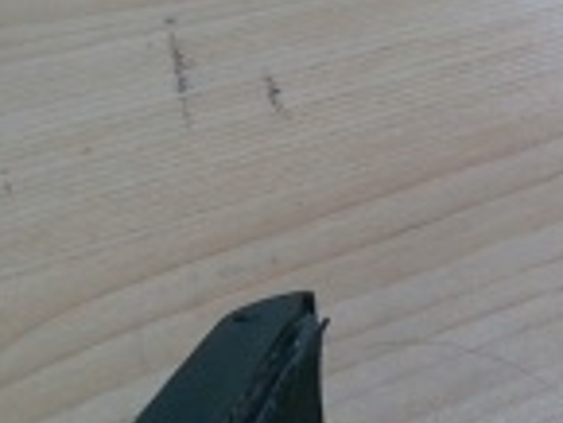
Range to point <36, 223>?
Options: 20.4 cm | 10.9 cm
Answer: 20.4 cm
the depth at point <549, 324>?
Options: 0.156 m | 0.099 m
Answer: 0.156 m
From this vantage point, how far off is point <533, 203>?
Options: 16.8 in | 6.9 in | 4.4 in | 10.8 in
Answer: 6.9 in
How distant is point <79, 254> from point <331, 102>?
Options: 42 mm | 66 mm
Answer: 66 mm
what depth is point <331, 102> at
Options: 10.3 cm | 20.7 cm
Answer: 20.7 cm
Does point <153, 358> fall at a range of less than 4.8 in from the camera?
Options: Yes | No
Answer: No
